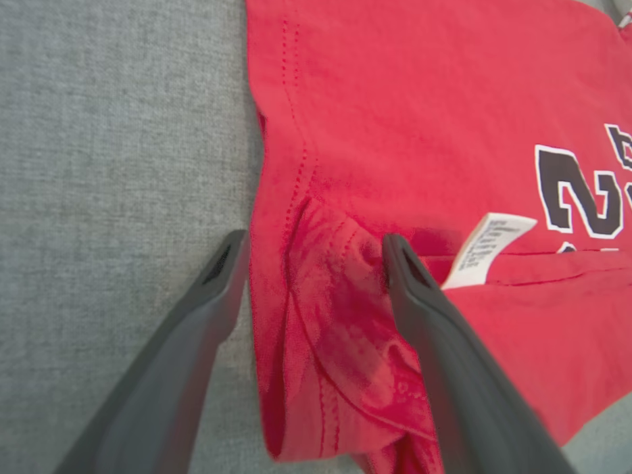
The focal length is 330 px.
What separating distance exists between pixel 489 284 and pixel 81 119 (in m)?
0.152

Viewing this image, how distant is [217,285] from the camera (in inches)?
3.10

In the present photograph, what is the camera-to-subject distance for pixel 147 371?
0.197ft

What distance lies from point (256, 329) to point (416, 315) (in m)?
0.047

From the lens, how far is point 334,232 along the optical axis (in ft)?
0.339

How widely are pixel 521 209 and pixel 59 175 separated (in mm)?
174

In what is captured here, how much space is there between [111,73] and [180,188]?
36 millimetres

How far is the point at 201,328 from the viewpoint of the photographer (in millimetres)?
70

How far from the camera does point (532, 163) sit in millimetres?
159

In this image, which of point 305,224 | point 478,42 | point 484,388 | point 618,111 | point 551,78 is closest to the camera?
point 484,388

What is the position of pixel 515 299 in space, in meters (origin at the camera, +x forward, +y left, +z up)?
(0.146, -0.086, -0.027)

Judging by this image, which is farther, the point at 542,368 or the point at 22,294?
the point at 542,368

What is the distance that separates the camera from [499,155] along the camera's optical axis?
0.483 ft

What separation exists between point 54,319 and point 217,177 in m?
0.056

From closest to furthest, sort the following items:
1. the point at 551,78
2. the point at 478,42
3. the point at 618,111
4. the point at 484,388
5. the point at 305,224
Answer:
1. the point at 484,388
2. the point at 305,224
3. the point at 478,42
4. the point at 551,78
5. the point at 618,111

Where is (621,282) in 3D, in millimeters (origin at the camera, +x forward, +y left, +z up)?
(184, -169, -26)

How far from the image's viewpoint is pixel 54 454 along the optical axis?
0.259 ft

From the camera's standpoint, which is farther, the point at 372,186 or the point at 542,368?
the point at 542,368

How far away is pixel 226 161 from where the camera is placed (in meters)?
0.098

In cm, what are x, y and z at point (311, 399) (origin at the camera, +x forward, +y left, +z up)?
(9.9, 0.1, -4.8)

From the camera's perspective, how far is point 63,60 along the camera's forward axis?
3.15 inches

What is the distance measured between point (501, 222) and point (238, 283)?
82 mm

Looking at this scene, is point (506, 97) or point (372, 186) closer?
point (372, 186)
